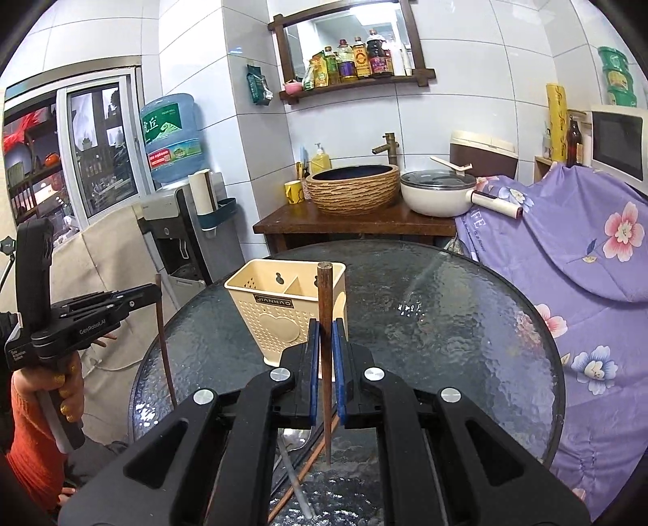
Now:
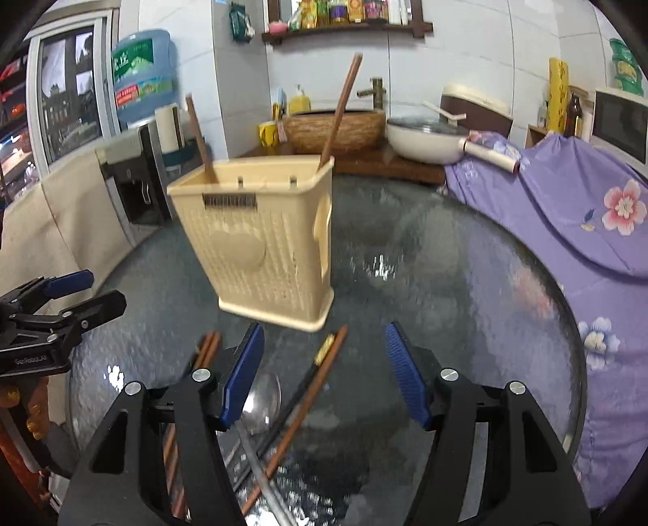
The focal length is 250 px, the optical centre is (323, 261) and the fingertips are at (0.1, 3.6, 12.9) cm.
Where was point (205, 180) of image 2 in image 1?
[250, 274]
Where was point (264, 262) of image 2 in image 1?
[299, 338]
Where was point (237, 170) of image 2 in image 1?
[275, 267]
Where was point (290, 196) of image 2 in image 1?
[315, 302]
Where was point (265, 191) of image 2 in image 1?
[298, 298]
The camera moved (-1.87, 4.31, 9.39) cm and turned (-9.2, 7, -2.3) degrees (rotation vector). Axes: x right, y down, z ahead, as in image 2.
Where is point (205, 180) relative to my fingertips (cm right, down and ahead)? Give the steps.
In image 1: (250, 274)
Lens distortion: too large to triangulate
Estimated depth ≈ 23.3 cm
Right of the camera ≈ -12.5 cm
Down from the camera ≈ -8.5 cm
Offset = (right, down, depth) − fingertips = (-12.5, -8.5, 23.3) − (0.1, 3.6, 12.9) = (-12.6, -12.1, 10.4) cm
Between the fingers? no
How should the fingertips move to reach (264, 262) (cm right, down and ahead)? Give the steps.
In image 1: (299, 338)
Lens distortion: too large to triangulate
Estimated depth ≈ 21.1 cm
Right of the camera = (x − centre x) × depth / focal length = (264 − 323) × 21.1 / 250 = -5.0 cm
Down from the camera = (y − centre y) × depth / focal length = (262 − 261) × 21.1 / 250 = 0.1 cm
Offset = (right, down, depth) − fingertips = (-5.0, 0.1, 21.1) − (0.1, 3.6, 12.9) = (-5.1, -3.5, 8.2) cm
Between the fingers? no
